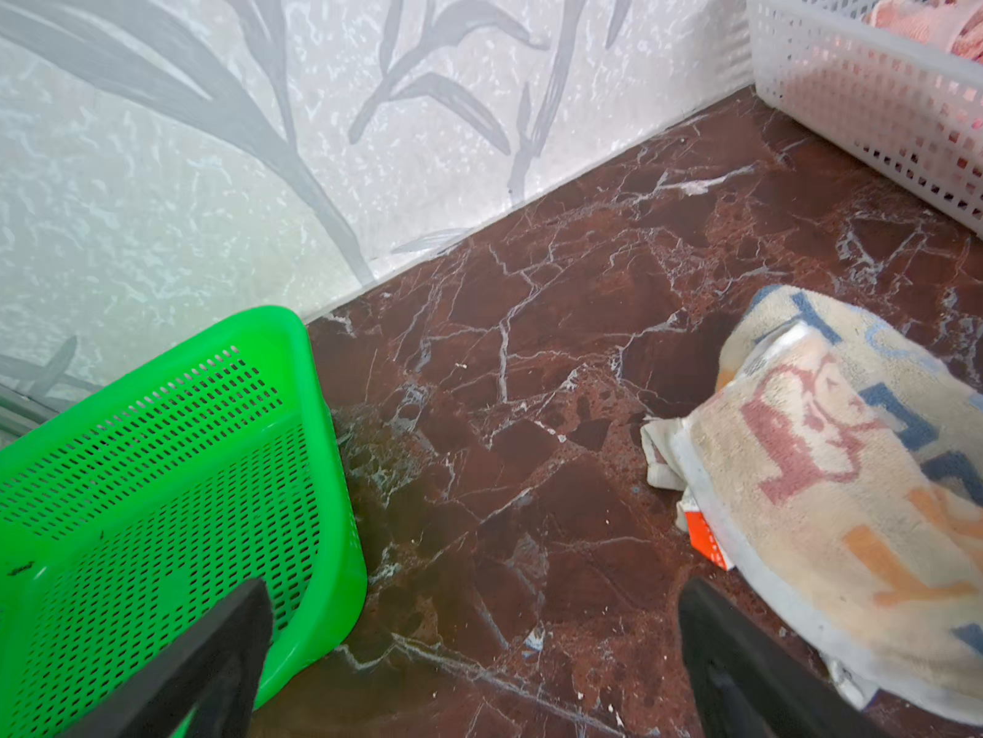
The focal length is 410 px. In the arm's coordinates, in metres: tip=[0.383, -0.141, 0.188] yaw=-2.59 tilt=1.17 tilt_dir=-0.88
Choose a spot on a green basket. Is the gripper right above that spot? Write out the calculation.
Green basket: pixel (176, 490)
Going straight down, the gripper lands at: (570, 678)
Gap right in the image ≈ -0.338 m
Gap up in the image ≈ 0.142 m
Image right, in the arm's axes = (cos(yaw), sin(yaw)) = (cos(-2.59), sin(-2.59)) = (-0.852, -0.524)
Image up, in the arm's axes = (-sin(yaw), cos(yaw)) = (0.524, -0.852)
Move = gap right * image right + gap up * image up = -0.338 * (-0.852, -0.524) + 0.142 * (0.524, -0.852) = (0.362, 0.056) m
Goal = tip + move = (0.383, -0.141) + (0.362, 0.056) = (0.745, -0.085) m
Distance to move = sqrt(0.362^2 + 0.056^2) = 0.366 m
Lined up (within 0.02 m)? 0.366 >= 0.02, so no
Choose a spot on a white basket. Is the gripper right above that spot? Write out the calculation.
White basket: pixel (954, 126)
Going straight down, the gripper lands at: (570, 678)
Gap right in the image ≈ 0.291 m
Gap up in the image ≈ 0.255 m
Image right, in the arm's axes = (cos(yaw), sin(yaw)) = (cos(-2.59), sin(-2.59)) = (-0.852, -0.524)
Image up, in the arm's axes = (-sin(yaw), cos(yaw)) = (0.524, -0.852)
Move = gap right * image right + gap up * image up = 0.291 * (-0.852, -0.524) + 0.255 * (0.524, -0.852) = (-0.114, -0.370) m
Goal = tip + move = (0.383, -0.141) + (-0.114, -0.370) = (0.269, -0.511) m
Distance to move = sqrt((-0.114)^2 + (-0.370)^2) = 0.387 m
Lined up (within 0.02 m)? 0.387 >= 0.02, so no
